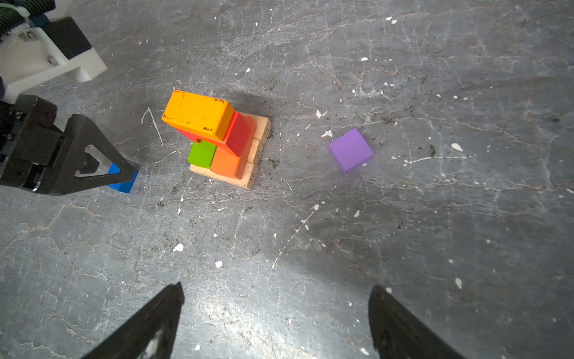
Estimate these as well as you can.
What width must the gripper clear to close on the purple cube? The width across the purple cube works out to 0.031 m.
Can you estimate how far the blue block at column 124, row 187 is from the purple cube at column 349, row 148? The distance of the purple cube at column 349, row 148 from the blue block at column 124, row 187 is about 0.268 m.
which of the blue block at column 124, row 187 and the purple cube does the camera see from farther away In terms of distance to the camera, between the blue block at column 124, row 187 and the purple cube the larger belongs to the blue block.
